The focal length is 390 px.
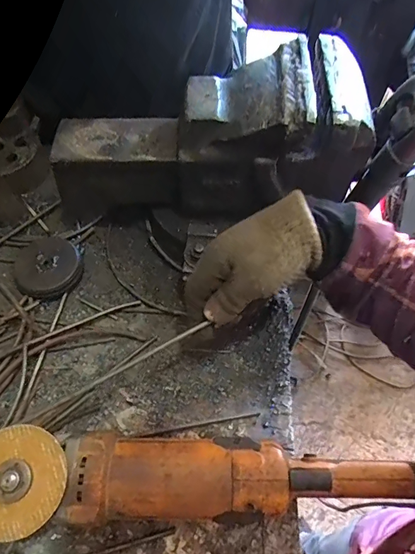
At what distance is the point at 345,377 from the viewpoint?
1323 mm

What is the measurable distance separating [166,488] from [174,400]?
108 millimetres

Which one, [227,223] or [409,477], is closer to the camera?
[409,477]

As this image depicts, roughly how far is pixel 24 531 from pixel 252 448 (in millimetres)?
184

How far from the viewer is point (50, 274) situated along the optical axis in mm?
471

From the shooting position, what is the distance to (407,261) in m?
0.319

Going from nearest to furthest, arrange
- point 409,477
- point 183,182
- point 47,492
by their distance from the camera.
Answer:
point 47,492
point 409,477
point 183,182

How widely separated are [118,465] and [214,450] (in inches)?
3.15

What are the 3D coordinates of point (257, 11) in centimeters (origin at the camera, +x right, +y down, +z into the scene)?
(13.9, -73.3, 109.0)

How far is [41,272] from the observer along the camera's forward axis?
467mm

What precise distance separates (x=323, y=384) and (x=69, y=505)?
1.129 meters

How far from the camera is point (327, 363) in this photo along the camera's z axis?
133.9 cm

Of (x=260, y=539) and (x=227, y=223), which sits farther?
(x=227, y=223)

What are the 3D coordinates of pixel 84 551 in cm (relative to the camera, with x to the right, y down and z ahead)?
(-10.9, 24.4, 35.0)

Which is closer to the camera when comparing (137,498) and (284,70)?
(137,498)

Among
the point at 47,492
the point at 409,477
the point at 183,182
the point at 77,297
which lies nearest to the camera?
the point at 47,492

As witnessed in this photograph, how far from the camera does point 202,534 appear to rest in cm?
35.6

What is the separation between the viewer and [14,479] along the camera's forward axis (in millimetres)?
294

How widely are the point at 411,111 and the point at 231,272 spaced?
0.232 meters

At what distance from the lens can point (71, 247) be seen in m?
0.482

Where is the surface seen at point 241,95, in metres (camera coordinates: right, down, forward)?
(0.031, -0.169, 0.367)

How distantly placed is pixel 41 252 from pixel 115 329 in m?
0.130

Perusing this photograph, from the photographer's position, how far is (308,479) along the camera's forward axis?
0.334 metres
